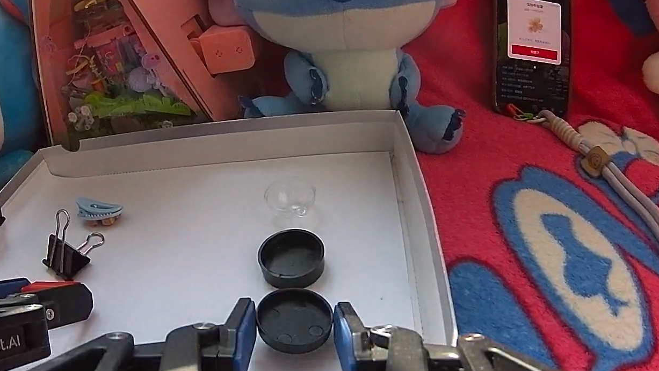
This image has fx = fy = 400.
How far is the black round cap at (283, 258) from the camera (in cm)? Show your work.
Real span ≈ 3.3 cm
Endpoints: (258, 258), (323, 258)
Span in the image = 323 − 258 = 65 px
Distance = focal length × real span ÷ span in the image = 400 × 3.3 ÷ 65 = 20.3 cm
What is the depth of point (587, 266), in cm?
17.3
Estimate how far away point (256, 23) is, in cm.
25.3
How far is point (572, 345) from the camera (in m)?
0.144
